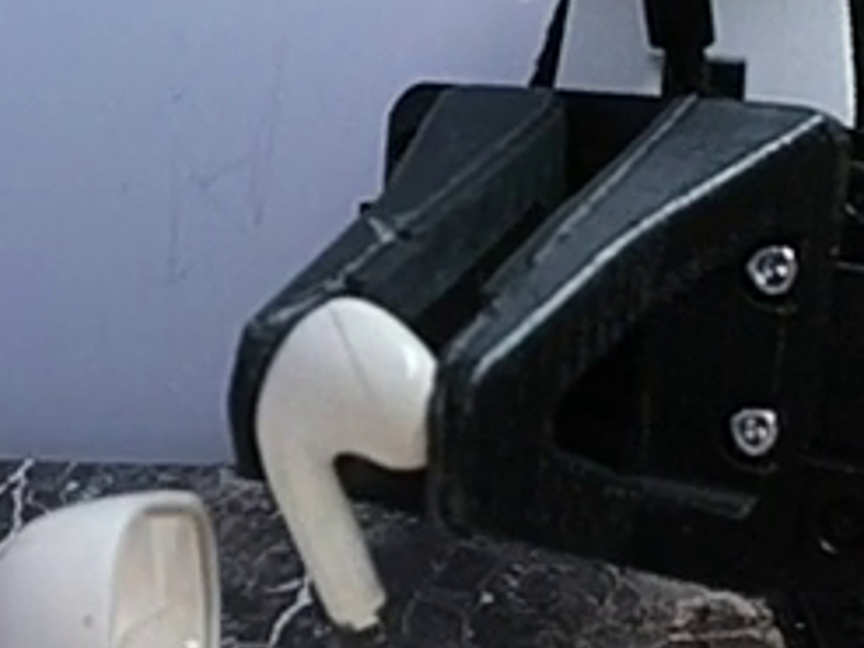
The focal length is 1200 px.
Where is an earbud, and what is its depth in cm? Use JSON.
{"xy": [351, 373], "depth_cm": 10.9}
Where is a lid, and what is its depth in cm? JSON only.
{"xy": [96, 618], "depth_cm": 7.8}
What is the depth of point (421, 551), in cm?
58.4
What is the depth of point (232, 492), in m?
0.670
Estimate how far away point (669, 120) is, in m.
0.149
